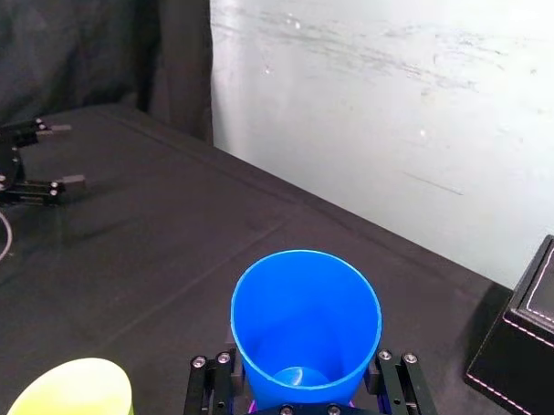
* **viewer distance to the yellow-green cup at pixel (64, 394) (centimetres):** 22
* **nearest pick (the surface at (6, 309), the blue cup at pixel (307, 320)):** blue cup at pixel (307, 320)
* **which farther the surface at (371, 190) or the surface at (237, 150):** surface at (237, 150)
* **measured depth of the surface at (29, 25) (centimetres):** 67
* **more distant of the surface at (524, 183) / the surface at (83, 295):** surface at (524, 183)
